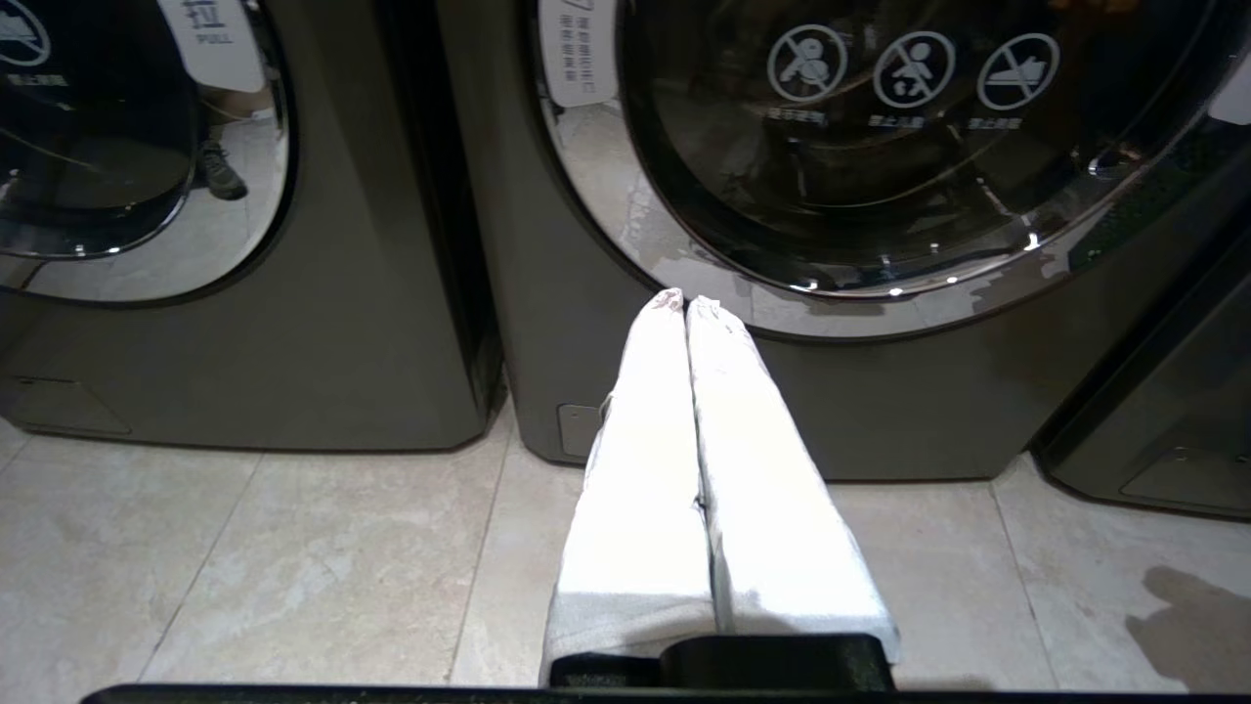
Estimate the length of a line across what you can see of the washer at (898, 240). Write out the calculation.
Real span ≈ 63.0 cm
Opposite edges: (484, 240), (1205, 240)
Span in pixels = 1205 - 484 = 721 px
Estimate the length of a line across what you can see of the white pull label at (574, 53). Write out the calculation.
Real span ≈ 4.9 cm
Opposite edges: (542, 54), (614, 52)
Span in pixels = √((614 - 542)² + (54 - 52)²) = 72 px
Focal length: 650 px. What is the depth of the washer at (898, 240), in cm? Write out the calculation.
Distance from the camera = focal length × real span / span in pixels = 650 × 63.0 / 721 = 56.8 cm
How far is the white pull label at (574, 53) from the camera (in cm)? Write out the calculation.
Distance from the camera = focal length × real span / span in pixels = 650 × 4.9 / 72 = 44.2 cm
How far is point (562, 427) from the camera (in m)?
0.790
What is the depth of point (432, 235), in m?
0.626
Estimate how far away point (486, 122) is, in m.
0.503
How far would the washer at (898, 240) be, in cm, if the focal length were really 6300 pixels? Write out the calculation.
Distance from the camera = focal length × real span / span in pixels = 6300 × 63.0 / 721 = 550.5 cm
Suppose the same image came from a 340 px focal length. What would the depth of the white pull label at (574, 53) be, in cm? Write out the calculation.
Distance from the camera = focal length × real span / span in pixels = 340 × 4.9 / 72 = 23.1 cm
